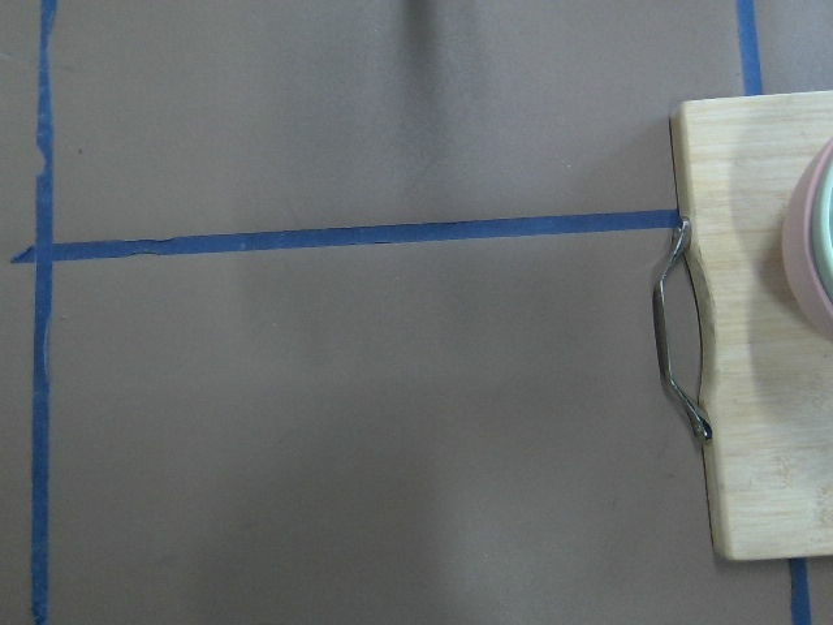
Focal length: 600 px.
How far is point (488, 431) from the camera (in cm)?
32.5
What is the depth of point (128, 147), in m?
0.34
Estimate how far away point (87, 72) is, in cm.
34.9
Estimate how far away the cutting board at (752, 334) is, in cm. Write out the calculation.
True span ≈ 23.9 cm
Edges: (752, 98), (752, 559)
Span in pixels = 559 − 98 = 461 px
Distance = focal length × true span / span in pixels = 600 × 23.9 / 461 = 31.1 cm
